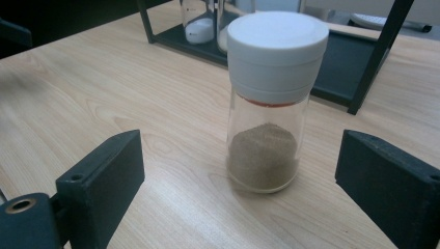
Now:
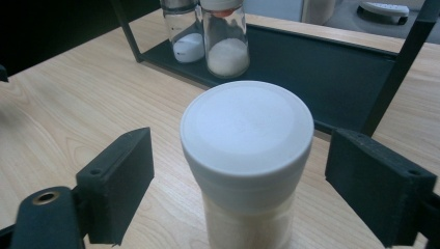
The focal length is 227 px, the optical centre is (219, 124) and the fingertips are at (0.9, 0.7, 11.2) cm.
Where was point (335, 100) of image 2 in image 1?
[331, 73]
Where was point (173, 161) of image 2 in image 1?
[189, 117]
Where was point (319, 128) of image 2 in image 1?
[317, 93]
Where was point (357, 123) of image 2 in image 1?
[350, 91]
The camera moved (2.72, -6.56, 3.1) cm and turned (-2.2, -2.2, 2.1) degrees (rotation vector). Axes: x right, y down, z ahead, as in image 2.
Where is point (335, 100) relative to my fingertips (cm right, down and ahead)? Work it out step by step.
Same point in image 1: (331, 73)
Lens distortion: small
With the camera's turn undone = (331, 73) rotated by (2.2, 2.2, -2.1) degrees = (341, 58)
Parallax in y = 58 - 100 = -42 px
Pixels from centre = 58 - 124 = -66 px
Depth = (focal length * move down - pixels from centre * move ahead) / parallax = (227 * (-6.56) - (-66) * 3.1) / (-42) = (-1489.12 - (-204.6)) / (-42) = -1284.52 / (-42) = 30.6 cm
Right of the camera = (x - centre x) * depth / focal length = (335 - 219) * 30.6 / 227 = 15.6 cm
Down from the camera = (y - centre y) * depth / focal length = (100 - 124) * 30.6 / 227 = -3.2 cm
Offset = (right, down, depth) - fingertips = (15.6, -3.2, 30.6) - (0.9, 0.7, 11.2) = (14.7, -3.9, 19.4) cm
Is that point where the fingertips would close? no
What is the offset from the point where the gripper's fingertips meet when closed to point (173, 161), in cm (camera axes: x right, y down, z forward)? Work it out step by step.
Same point in image 1: (189, 117)
Lens distortion: small
With the camera's turn undone = (189, 117) rotated by (2.2, 2.2, -2.1) degrees = (197, 109)
Parallax in y = 109 - 161 = -52 px
Pixels from centre = 109 - 124 = -15 px
Depth = (focal length * move down - pixels from centre * move ahead) / parallax = (227 * (-6.56) - (-15) * 3.1) / (-52) = (-1489.12 - (-46.5)) / (-52) = -1442.62 / (-52) = 27.7 cm
Right of the camera = (x - centre x) * depth / focal length = (173 - 219) * 27.7 / 227 = -5.6 cm
Down from the camera = (y - centre y) * depth / focal length = (161 - 124) * 27.7 / 227 = 4.5 cm
Offset = (right, down, depth) - fingertips = (-5.6, 4.5, 27.7) - (0.9, 0.7, 11.2) = (-6.5, 3.8, 16.5) cm
Is that point where the fingertips would close? no
